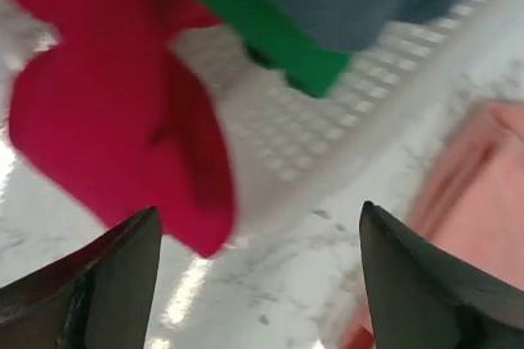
the basket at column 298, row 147 left/right from fingers - Right: 2 cm
the cloth at column 508, row 202 depth from viewpoint - 37 cm
the cloth at column 508, row 202 left/right of gripper - Right
forward distance from the jaw tips along the tool axis to the basket - 12 cm
